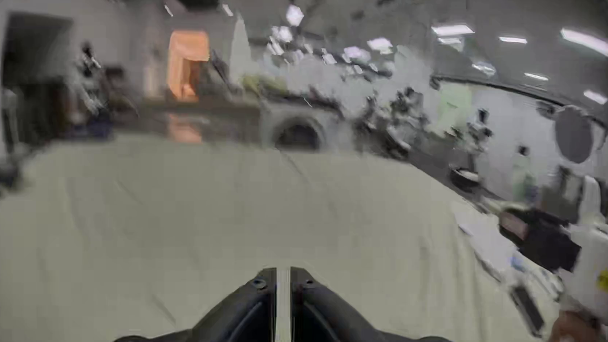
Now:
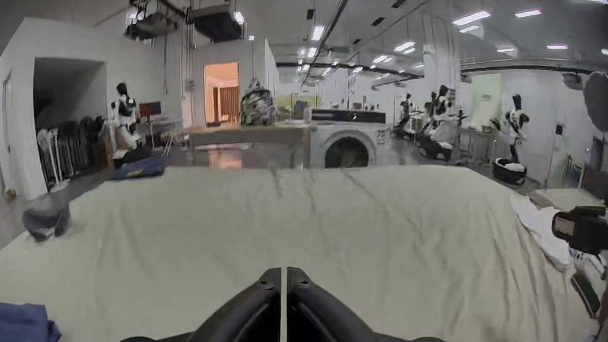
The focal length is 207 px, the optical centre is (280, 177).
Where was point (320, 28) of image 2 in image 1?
[299, 12]
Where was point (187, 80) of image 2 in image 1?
[155, 47]
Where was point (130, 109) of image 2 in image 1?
[93, 72]
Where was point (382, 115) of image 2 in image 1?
[337, 104]
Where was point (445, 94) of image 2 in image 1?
[410, 96]
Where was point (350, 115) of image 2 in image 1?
[305, 100]
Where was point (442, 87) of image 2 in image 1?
[409, 89]
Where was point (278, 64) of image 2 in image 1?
[249, 41]
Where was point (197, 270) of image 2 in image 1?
[120, 227]
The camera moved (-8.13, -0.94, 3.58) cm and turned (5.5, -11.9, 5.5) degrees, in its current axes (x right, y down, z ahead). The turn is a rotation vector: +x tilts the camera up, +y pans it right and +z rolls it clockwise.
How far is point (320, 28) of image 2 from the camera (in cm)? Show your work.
Match in image 1: (299, 12)
Lens distortion: too large to triangulate
Depth by eye ≈ 563.2 cm
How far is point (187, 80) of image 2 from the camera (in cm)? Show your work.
Match in image 1: (155, 47)
Lens distortion: too large to triangulate
Depth by eye ≈ 539.4 cm
